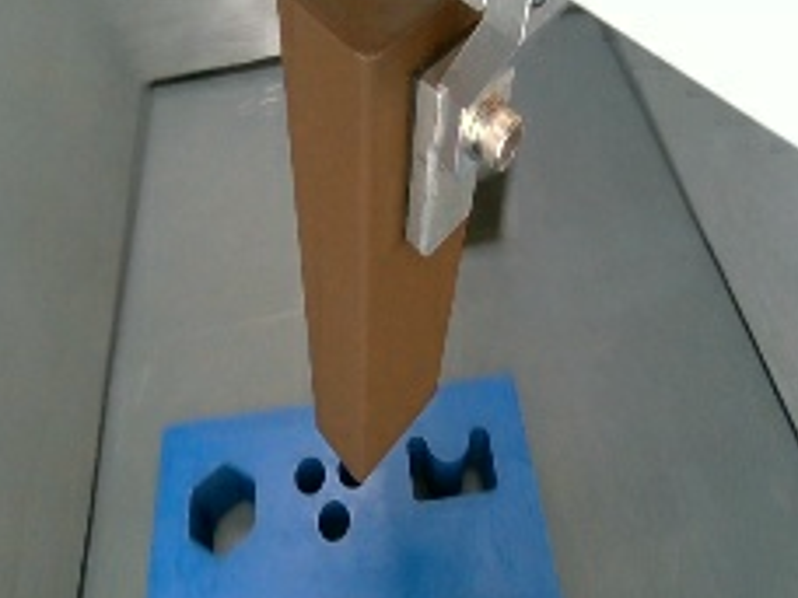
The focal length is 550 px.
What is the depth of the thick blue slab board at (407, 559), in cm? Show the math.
Actual size ≈ 22.9 cm
Edge pixels: (152, 559), (551, 559)
Size in pixels = 551 - 152 = 399 px
Depth = focal length * actual size / size in pixels = 550 * 22.9 / 399 = 31.6 cm
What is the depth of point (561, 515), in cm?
36.6
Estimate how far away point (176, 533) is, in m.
0.32
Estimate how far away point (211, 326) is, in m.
0.45
